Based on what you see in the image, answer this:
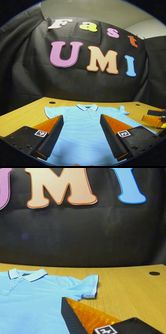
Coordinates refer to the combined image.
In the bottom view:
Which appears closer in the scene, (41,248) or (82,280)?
(82,280)

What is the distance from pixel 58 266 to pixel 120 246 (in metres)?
0.338

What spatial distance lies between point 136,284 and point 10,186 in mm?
794

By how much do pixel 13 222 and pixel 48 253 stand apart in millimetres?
266

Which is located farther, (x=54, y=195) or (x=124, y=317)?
(x=54, y=195)

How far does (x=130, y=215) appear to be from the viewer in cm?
63.2

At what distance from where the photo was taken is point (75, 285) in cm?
41.9

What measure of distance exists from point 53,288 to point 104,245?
1.217ft

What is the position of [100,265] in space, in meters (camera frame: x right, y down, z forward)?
(0.093, 0.082, 0.674)

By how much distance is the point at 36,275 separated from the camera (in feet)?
1.582

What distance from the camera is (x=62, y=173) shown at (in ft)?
1.909

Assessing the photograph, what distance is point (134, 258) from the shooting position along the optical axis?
67.4cm

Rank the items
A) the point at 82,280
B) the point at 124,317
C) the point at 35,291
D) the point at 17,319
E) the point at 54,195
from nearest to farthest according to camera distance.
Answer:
1. the point at 17,319
2. the point at 124,317
3. the point at 35,291
4. the point at 82,280
5. the point at 54,195

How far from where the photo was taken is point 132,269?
60.4 cm

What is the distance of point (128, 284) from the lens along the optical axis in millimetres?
432

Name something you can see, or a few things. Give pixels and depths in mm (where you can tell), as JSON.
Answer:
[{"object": "table", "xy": [148, 296]}, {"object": "shirt", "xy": [15, 313], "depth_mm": 231}]

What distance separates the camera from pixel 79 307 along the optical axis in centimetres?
12.9

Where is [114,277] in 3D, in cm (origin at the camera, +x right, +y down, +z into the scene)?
(13.3, 11.7, 50.5)
